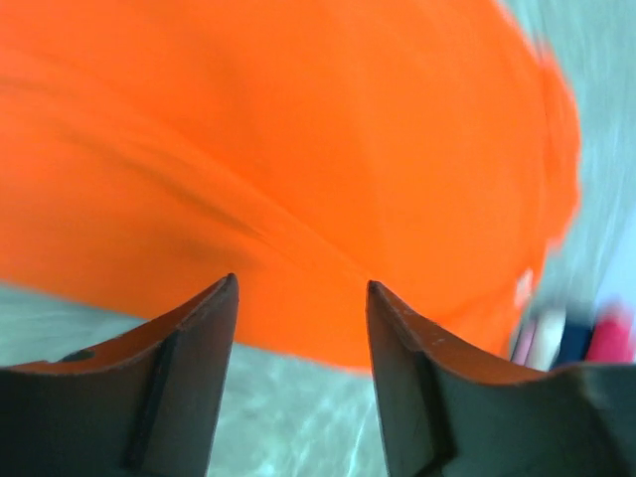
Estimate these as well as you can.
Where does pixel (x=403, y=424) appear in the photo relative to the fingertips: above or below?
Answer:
Below
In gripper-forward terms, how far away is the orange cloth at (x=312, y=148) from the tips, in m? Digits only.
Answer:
0.136
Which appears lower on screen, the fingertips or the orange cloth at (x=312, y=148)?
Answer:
The fingertips
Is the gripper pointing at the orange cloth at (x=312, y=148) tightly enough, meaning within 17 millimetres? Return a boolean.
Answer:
False
